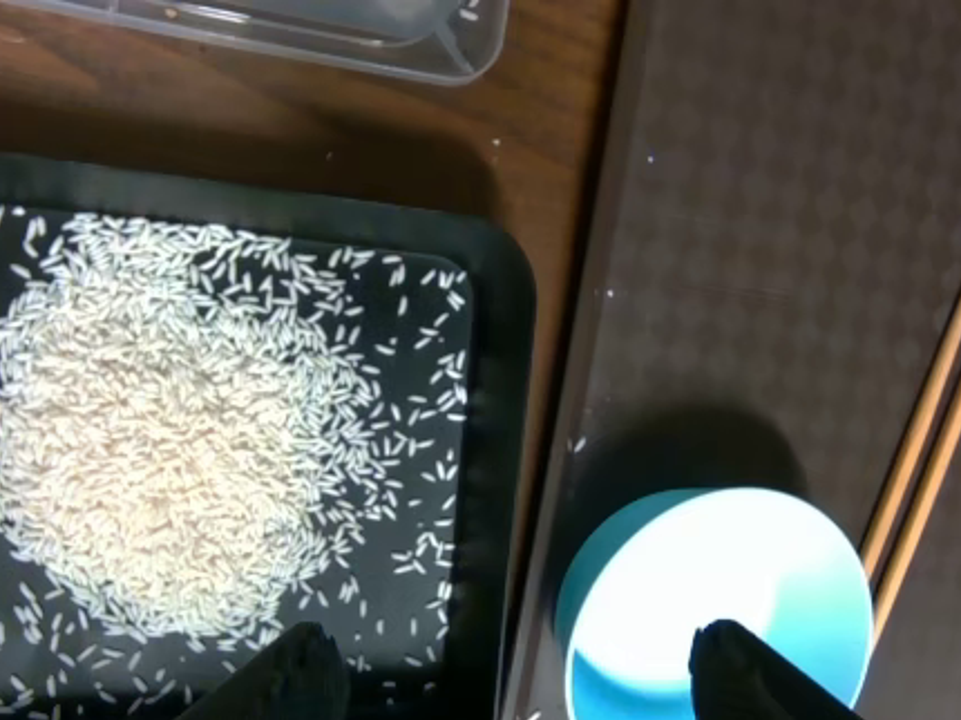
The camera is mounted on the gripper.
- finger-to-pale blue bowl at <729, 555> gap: 215 millimetres
